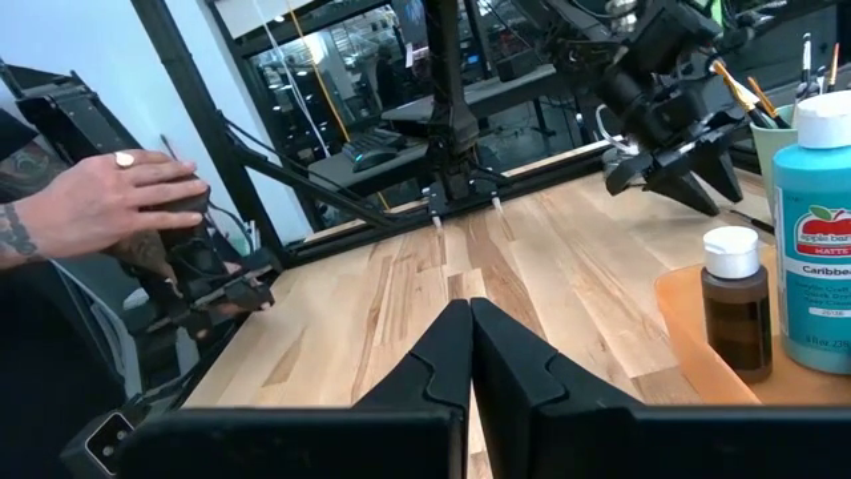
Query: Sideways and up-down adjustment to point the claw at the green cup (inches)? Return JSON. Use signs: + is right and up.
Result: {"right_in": 10.8, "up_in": 0.3}
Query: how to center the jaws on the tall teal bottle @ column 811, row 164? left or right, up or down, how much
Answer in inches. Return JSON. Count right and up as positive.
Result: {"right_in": 7.2, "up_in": 0.6}
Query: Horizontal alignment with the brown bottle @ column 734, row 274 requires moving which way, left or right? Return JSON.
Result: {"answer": "right"}
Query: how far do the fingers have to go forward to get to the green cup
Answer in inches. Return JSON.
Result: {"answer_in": 10.7}
